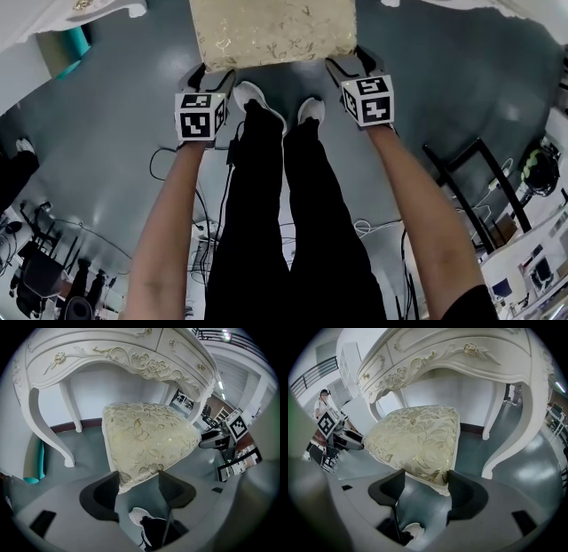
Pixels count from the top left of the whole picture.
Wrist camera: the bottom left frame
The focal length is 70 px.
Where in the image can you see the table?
[131, 358]

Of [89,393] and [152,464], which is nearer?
[152,464]

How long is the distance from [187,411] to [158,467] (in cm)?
492.1

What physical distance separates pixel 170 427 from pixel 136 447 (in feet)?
0.304

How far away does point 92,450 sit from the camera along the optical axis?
0.514 metres

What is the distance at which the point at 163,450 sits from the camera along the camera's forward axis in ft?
0.355

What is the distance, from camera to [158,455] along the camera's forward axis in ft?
0.337

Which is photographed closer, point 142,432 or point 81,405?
point 142,432

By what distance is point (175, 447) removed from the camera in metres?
0.116

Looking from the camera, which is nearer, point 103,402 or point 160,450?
point 160,450

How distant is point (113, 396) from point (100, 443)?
45.3cm

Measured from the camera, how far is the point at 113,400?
0.540m

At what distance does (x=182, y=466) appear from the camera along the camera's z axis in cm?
63.4

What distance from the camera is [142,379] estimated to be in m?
0.456

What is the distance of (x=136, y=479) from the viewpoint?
0.085 metres

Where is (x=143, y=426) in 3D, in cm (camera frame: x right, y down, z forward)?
(0.9, -2.5, 12.2)

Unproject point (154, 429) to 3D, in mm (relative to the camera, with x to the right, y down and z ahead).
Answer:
(30, -21, 124)

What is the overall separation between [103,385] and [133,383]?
25.7 cm
